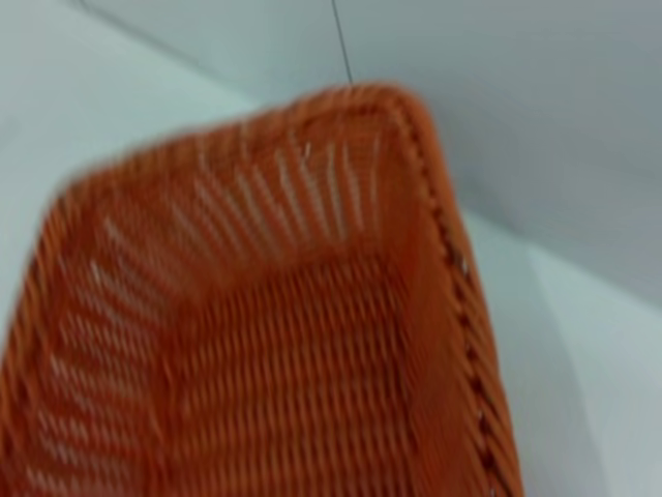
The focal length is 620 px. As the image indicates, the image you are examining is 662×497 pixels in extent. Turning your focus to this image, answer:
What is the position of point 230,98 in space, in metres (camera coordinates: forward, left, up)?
(0.520, 0.089, 0.125)

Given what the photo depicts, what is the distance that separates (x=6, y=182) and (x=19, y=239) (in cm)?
7.1

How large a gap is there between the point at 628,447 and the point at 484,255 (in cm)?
13.6

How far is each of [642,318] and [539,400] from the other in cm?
7.5

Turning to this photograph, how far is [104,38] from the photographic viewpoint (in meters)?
0.612

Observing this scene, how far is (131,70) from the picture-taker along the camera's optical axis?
1.876 feet

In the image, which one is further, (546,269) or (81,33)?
(81,33)

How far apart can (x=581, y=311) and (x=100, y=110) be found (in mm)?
422

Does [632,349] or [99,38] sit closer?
[632,349]

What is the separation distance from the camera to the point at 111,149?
0.512 metres

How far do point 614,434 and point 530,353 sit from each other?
58 millimetres

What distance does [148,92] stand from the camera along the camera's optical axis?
1.792ft

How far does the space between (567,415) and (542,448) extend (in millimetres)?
23

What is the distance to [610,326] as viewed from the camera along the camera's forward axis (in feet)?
1.147

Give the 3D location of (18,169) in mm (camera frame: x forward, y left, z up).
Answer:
(523, 265, 67)

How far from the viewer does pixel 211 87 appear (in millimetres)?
531

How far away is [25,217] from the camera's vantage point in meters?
0.487

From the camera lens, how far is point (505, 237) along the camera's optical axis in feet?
1.295

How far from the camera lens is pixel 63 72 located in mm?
595

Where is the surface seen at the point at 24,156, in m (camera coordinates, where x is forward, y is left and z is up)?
(0.532, 0.264, 0.078)

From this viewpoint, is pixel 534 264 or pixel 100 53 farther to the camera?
pixel 100 53
